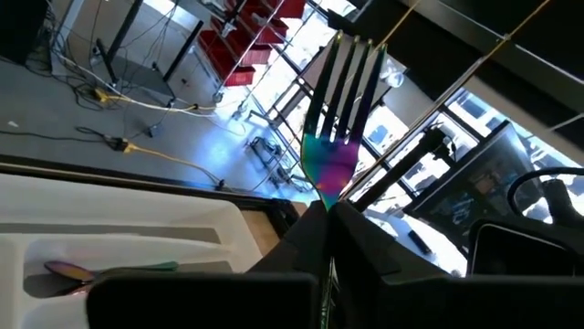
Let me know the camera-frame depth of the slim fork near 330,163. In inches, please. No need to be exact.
4 inches
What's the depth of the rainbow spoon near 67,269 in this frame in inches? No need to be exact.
11 inches
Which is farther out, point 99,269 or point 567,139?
point 567,139
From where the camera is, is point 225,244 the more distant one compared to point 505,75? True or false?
false
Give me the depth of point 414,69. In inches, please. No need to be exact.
120 inches
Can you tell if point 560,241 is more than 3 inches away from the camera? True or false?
true
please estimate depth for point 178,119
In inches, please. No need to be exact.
107 inches
